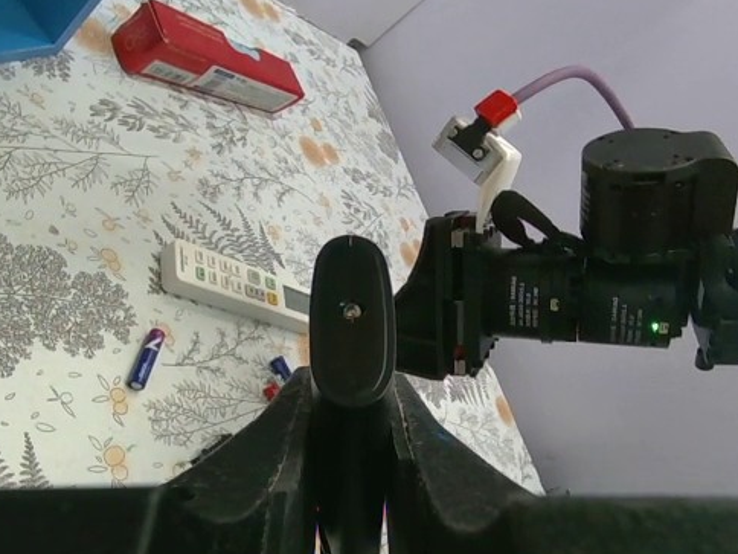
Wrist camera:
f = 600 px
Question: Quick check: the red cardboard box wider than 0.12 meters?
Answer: No

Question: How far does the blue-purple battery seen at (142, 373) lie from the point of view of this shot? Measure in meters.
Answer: 0.363 meters

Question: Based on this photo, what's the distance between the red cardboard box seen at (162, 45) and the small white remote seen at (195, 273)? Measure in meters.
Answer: 0.189 meters

